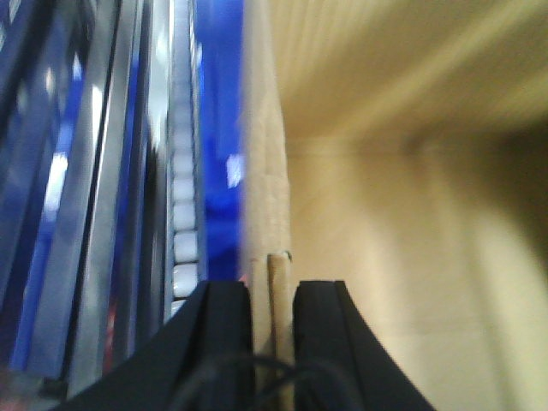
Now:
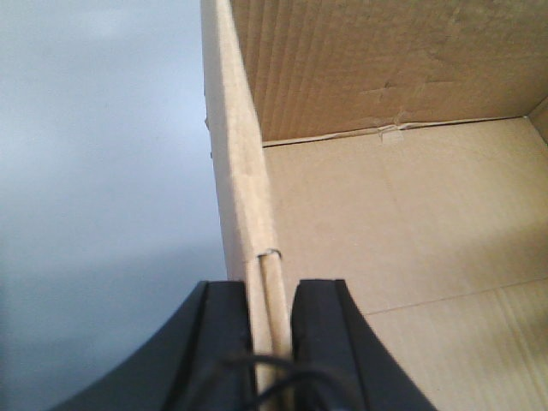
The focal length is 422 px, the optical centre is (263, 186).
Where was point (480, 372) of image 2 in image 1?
out of view
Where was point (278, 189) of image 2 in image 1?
hidden
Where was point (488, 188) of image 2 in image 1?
out of view
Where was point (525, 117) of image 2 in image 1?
out of view
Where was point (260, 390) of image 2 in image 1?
on the gripper
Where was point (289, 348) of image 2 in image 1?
moved
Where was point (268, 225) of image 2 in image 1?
moved
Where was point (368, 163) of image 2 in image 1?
[443, 263]
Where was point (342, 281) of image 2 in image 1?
on the gripper
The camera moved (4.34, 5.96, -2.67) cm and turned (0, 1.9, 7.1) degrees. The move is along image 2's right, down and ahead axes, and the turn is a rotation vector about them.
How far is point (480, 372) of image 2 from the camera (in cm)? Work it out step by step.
In image 1: out of view, so can't triangulate
Depth by eye: about 27.8 cm
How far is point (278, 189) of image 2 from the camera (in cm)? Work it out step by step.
In image 1: hidden, so can't triangulate
Depth by eye: about 32.2 cm
